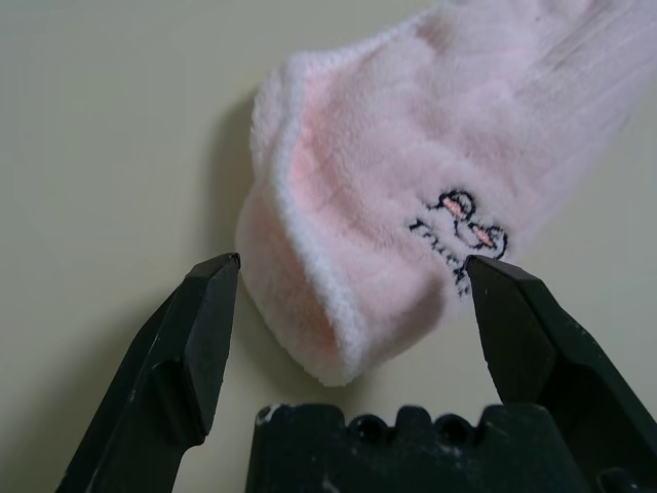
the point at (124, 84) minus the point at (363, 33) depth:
-3.3cm
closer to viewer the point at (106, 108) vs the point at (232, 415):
the point at (232, 415)
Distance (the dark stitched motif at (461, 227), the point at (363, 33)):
11.8cm
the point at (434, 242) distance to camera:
13.8cm
